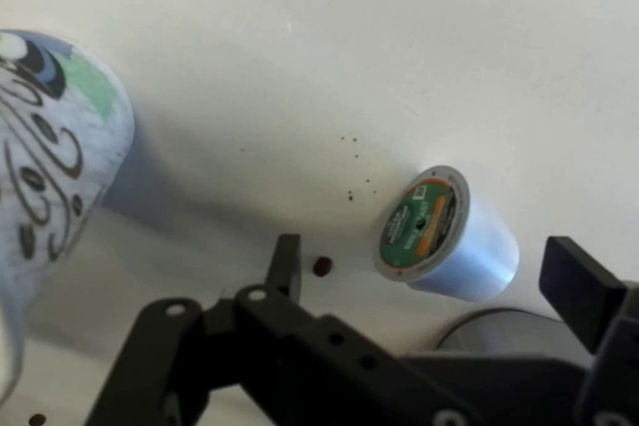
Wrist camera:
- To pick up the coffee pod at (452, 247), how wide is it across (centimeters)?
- 5.5 cm, roughly.
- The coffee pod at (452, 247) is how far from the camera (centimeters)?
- About 15.6 cm.
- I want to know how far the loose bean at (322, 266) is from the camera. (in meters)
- The loose bean at (322, 266) sits about 0.215 m away.
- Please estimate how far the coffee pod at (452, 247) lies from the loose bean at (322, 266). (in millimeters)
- I'd say 76 mm.
